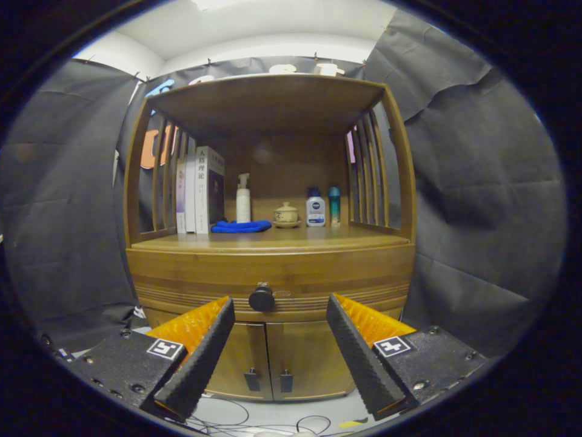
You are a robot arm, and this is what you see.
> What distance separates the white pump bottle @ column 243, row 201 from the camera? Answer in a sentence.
Its depth is about 59.4 centimeters.
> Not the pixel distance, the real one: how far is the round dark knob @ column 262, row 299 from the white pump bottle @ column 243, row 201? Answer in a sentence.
My estimate is 40.6 centimeters.
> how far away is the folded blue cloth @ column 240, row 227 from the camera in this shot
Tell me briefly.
50.2 centimeters.
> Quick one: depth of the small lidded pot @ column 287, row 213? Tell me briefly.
About 57.2 centimeters from the camera.
